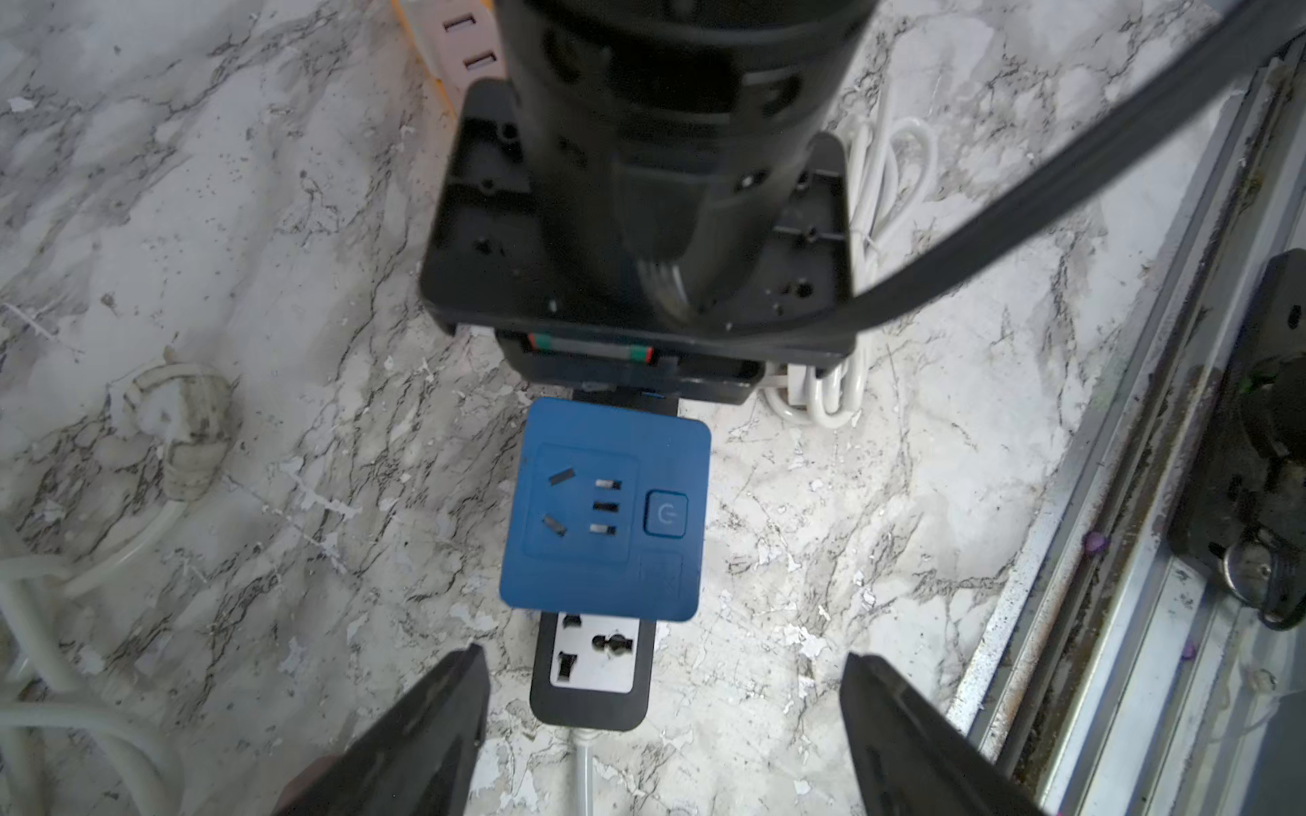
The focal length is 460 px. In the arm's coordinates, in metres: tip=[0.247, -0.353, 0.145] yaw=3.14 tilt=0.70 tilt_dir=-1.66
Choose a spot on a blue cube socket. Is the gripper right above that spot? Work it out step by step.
Blue cube socket: pixel (609, 502)
Spot straight below the gripper: (649, 633)
Gap right in the picture ≈ -0.012 m
Gap up in the picture ≈ 0.035 m
Picture right, in the arm's axes = (cos(yaw), sin(yaw)) = (cos(3.14), sin(3.14)) = (-1.000, 0.002)
Picture up, in the arm's axes = (-sin(yaw), cos(yaw)) = (-0.002, -1.000)
Move = gap right × picture right + gap up × picture up = -0.012 × (-1.000, 0.002) + 0.035 × (-0.002, -1.000) = (0.012, -0.035) m
Goal = tip + move = (0.247, -0.353) + (0.012, -0.035) = (0.259, -0.388) m
Length of the move = √(0.012² + (-0.035)²) = 0.037 m
Lined up (within 0.02 m)? 0.037 ≥ 0.02, so no
